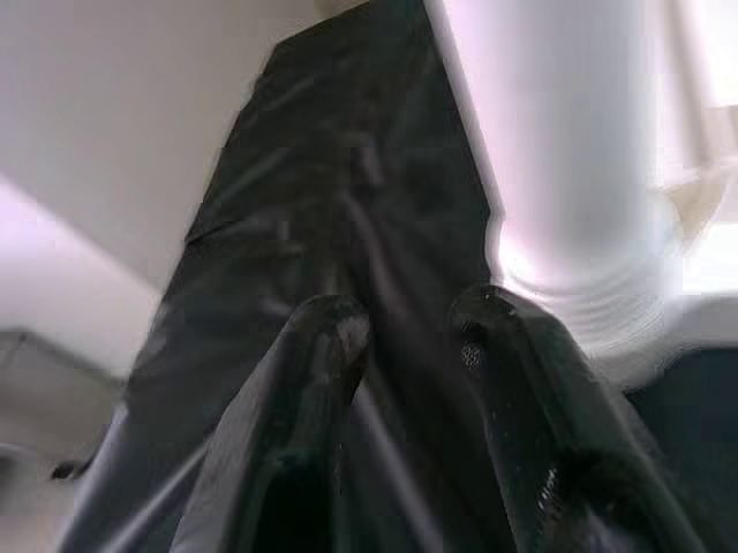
depth at the spot at [99, 454] (centimetres): 26
the spot at [99, 454]–the spot at [354, 130] distance (centimetres): 26
the spot at [295, 370] z-depth (centimetres): 7
the spot at [354, 130] distance from lens (centimetres): 35
closer to camera (the spot at [364, 116] vs the spot at [550, 363]): spot at [550, 363]
the spot at [361, 357] distance from viewpoint (centimetres): 9
depth at the spot at [484, 292] (centimetres): 9
